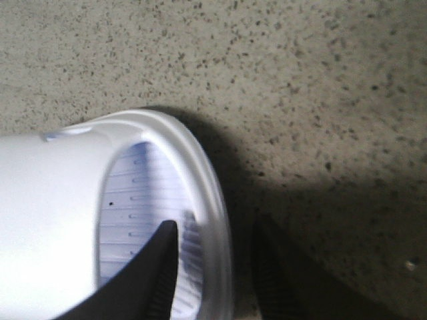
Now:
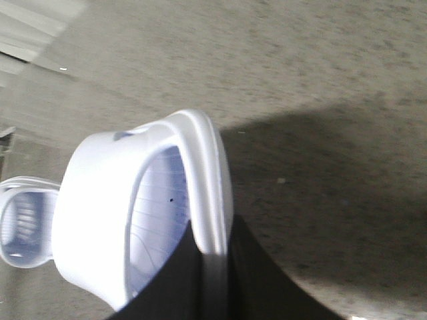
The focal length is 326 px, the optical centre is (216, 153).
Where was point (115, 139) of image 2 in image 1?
moved
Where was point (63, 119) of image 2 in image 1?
out of view
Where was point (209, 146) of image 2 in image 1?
moved
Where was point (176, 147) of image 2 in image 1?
moved
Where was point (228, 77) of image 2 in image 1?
[42, 52]
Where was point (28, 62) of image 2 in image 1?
out of view
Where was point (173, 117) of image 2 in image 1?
moved
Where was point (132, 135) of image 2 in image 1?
moved
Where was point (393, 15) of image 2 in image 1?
out of view
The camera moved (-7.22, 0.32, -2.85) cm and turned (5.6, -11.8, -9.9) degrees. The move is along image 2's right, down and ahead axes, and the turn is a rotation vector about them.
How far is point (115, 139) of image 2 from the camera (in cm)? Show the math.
Match in image 1: it moved, so can't triangulate
Depth by eye ≈ 16.1 cm
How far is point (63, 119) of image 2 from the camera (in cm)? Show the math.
Match in image 1: out of view, so can't triangulate
Depth by eye ≈ 60.1 cm
